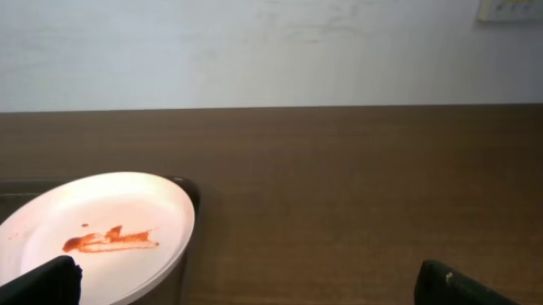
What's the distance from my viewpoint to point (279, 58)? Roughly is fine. around 59 cm
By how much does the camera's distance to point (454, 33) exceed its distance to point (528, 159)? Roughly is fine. around 10 cm
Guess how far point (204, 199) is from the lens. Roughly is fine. around 40 cm
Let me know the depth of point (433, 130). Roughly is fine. around 56 cm
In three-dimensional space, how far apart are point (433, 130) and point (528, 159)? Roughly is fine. around 12 cm
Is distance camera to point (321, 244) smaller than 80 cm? yes
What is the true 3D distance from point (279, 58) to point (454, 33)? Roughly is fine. around 28 cm
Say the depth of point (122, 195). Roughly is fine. around 39 cm
